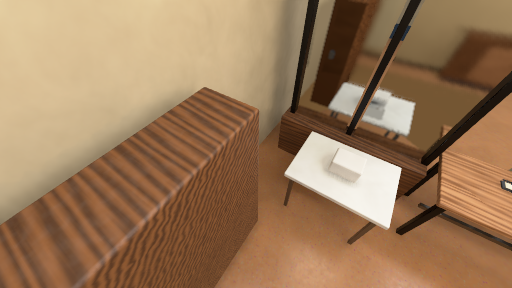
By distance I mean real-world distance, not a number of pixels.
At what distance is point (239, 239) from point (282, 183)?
937mm

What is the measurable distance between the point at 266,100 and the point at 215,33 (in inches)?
49.45

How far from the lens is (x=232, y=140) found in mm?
916

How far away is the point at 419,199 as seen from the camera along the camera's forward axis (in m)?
2.393

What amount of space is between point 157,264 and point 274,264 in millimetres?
1453

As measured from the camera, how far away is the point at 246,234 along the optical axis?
201.8cm

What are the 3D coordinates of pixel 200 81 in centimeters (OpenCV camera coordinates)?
(-39.9, -44.9, 141.0)

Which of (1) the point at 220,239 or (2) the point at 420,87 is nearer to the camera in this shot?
(1) the point at 220,239

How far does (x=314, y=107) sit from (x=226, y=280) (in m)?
2.009

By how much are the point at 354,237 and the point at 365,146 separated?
930mm

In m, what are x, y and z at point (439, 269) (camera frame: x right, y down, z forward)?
(1.790, 1.224, 1.914)

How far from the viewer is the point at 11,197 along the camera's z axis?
2.620ft

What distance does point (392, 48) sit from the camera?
1.494 metres

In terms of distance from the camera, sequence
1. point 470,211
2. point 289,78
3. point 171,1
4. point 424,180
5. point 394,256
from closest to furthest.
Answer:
point 171,1 < point 470,211 < point 394,256 < point 424,180 < point 289,78

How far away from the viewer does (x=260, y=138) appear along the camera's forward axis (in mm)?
2896

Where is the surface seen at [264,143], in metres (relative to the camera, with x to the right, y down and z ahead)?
(0.130, -0.008, 2.997)

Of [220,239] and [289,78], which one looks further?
[289,78]

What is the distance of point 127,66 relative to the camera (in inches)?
37.83

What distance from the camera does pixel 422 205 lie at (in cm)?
206.1

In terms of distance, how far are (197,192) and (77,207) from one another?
1.314ft

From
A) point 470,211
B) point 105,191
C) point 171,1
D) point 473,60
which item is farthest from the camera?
point 470,211

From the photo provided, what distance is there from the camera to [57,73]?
2.495ft

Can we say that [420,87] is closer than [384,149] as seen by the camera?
Yes
